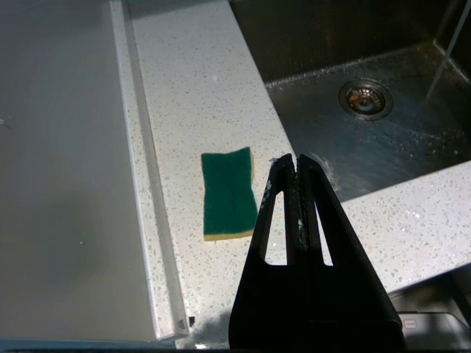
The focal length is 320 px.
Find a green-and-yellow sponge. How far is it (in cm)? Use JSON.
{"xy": [228, 193], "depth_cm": 34.0}
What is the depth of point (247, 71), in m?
0.430
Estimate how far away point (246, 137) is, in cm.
38.1
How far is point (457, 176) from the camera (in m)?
0.360
